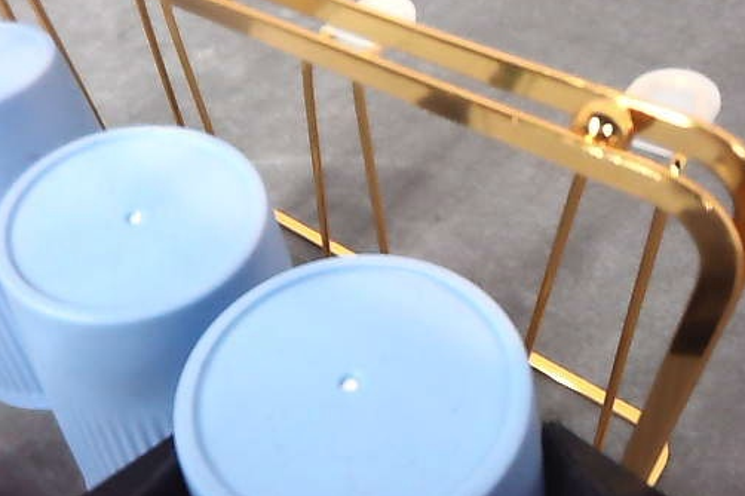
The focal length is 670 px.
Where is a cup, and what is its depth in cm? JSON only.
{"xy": [356, 426], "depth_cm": 9.7}
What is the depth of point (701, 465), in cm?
23.4
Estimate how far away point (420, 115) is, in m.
0.373
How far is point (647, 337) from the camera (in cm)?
26.8
